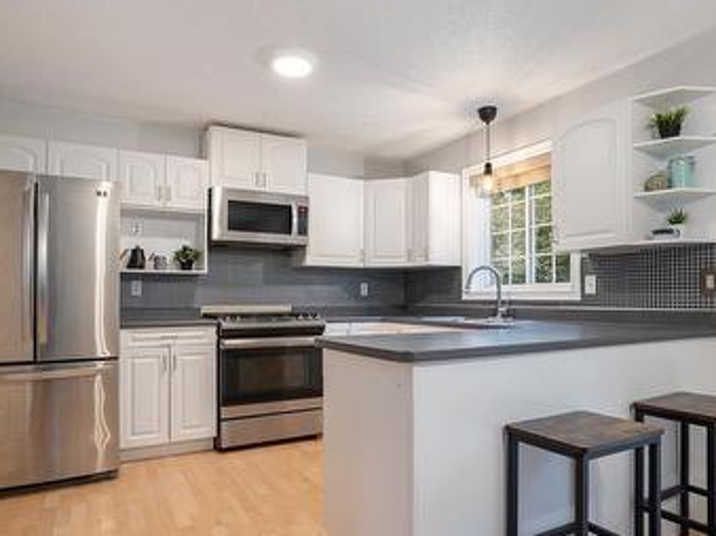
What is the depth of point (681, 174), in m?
2.383
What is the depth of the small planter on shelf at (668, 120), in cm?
239.8
